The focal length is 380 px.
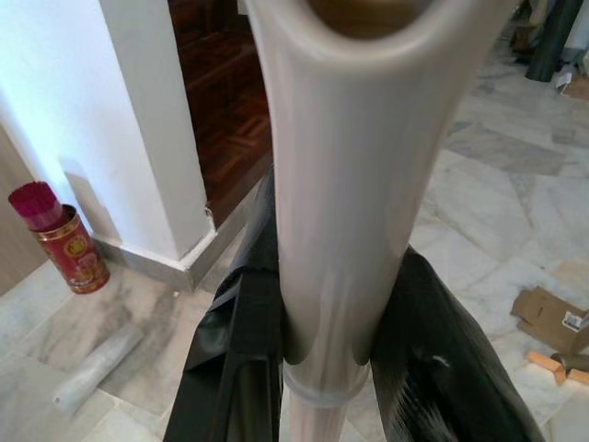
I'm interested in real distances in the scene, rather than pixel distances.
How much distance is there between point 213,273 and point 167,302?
146mm

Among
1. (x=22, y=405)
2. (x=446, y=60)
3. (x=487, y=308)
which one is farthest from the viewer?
(x=487, y=308)

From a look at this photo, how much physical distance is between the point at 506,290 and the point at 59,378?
1152 millimetres

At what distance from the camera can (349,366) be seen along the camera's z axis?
8.2cm

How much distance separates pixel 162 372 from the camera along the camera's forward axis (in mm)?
859

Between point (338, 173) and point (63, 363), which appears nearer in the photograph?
point (338, 173)

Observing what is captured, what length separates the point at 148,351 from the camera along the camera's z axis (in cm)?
89.8

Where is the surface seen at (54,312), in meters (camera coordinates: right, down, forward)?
(-0.643, 0.244, 0.975)

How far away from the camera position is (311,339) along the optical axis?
0.073 m

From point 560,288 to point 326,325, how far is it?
121.3cm

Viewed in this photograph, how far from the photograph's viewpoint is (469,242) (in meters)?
1.166

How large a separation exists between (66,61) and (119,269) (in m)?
0.612

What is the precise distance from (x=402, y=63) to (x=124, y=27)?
2.386 feet

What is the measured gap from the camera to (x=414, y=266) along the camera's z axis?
2.91 inches

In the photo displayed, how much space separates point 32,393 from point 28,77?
26.94 inches

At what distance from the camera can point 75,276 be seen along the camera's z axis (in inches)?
38.69

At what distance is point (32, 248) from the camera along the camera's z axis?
3.448 ft

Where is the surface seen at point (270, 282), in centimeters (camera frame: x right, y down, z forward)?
(-0.5, 1.1, 6.8)

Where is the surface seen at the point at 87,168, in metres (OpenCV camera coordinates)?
(-0.496, -0.120, 0.872)

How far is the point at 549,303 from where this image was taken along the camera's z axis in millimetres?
978

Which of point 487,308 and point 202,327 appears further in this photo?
point 487,308

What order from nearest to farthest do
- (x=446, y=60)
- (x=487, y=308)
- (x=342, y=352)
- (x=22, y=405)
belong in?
(x=446, y=60)
(x=342, y=352)
(x=22, y=405)
(x=487, y=308)
